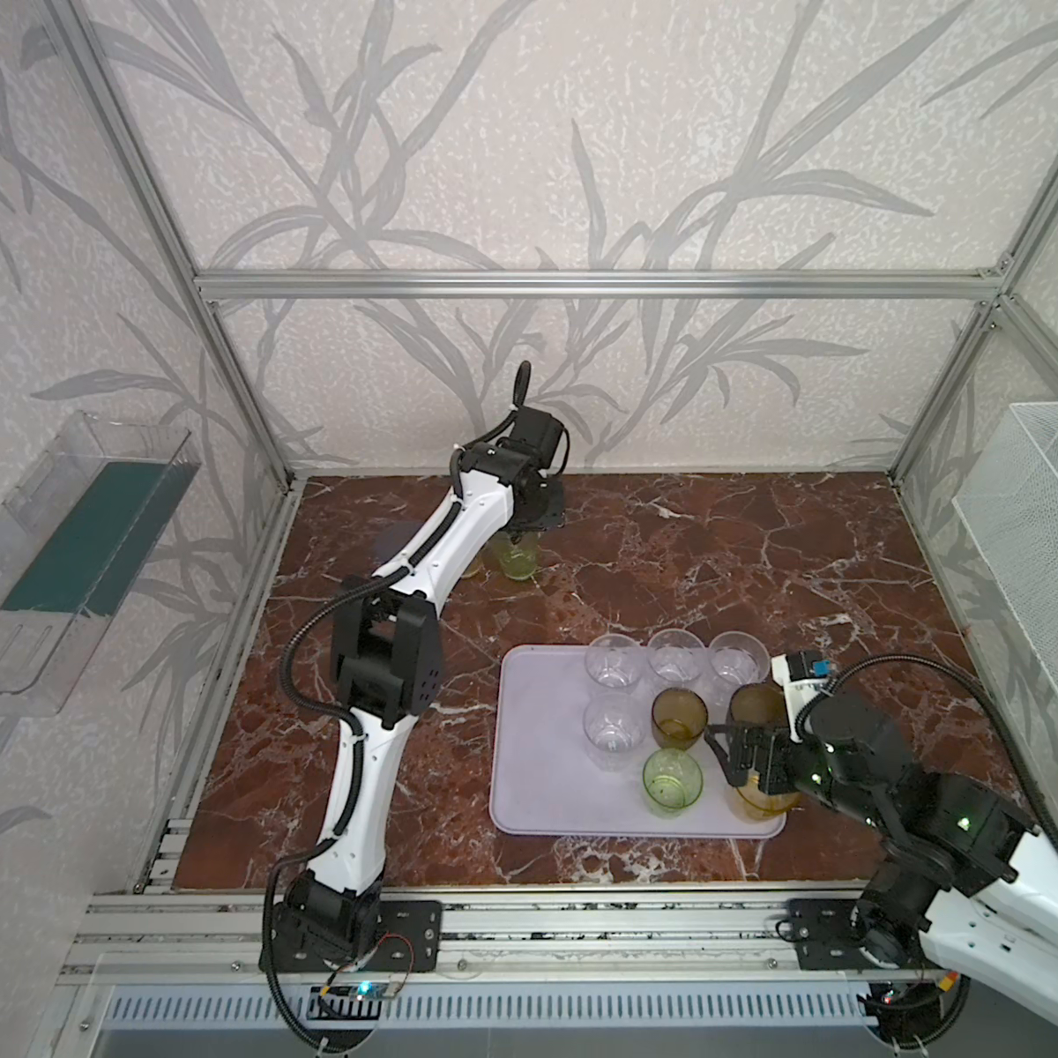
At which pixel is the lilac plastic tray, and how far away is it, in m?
(571, 744), 0.900 m
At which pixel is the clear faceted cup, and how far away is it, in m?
(741, 657), 0.940 m
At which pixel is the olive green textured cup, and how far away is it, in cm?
(677, 718), 90.6 cm
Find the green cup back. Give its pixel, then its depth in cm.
(673, 778), 86.5 cm
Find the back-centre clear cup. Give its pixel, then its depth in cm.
(675, 656), 94.0 cm
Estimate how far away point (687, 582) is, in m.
1.087
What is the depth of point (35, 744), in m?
0.707
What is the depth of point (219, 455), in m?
1.079
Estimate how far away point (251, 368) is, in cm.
109.4
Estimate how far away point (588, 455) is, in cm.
126.1
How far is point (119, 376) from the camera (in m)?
0.838
